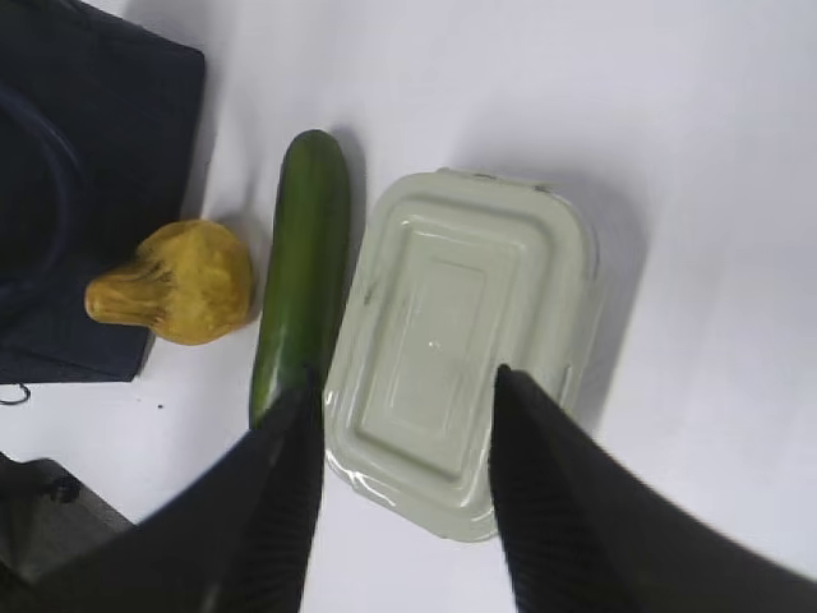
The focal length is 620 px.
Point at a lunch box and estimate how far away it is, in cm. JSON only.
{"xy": [458, 351], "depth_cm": 24.9}
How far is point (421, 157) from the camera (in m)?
0.336
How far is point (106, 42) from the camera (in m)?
0.358
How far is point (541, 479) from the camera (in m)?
0.091
